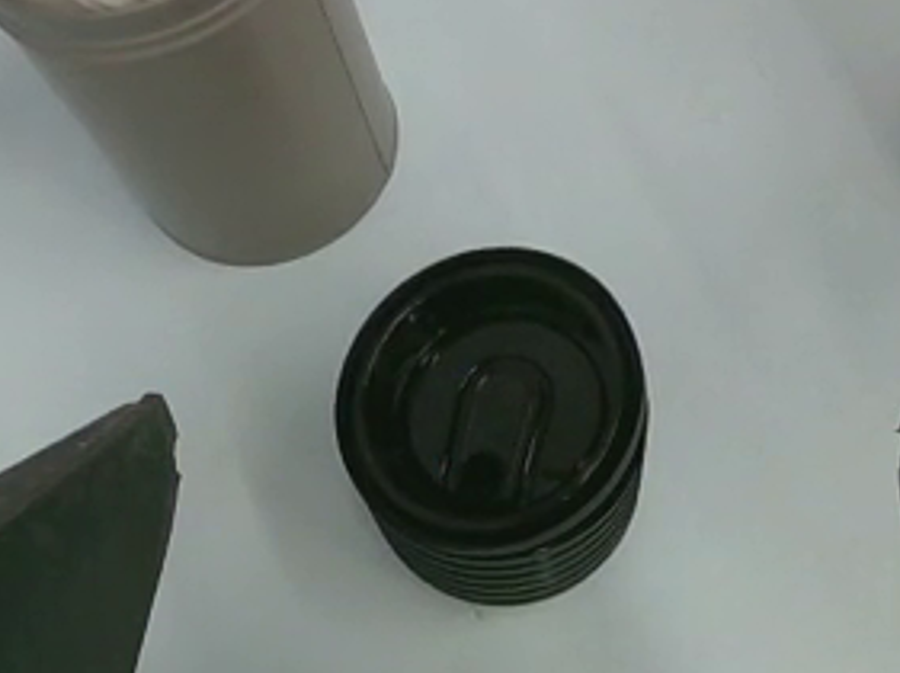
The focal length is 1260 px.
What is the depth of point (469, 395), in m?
0.37
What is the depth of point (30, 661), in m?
0.11
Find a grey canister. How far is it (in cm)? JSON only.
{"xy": [232, 97], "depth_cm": 38.8}
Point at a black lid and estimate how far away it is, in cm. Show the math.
Position in the image: (494, 389)
Opposite edges: (491, 251), (491, 600)
Apparent size = 600 - 251 = 349 px
Physical size ~ 10.5 cm
Distance = focal length * physical size / apparent size = 1260 * 10.5 / 349 = 37.9 cm
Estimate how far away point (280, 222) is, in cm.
45.3
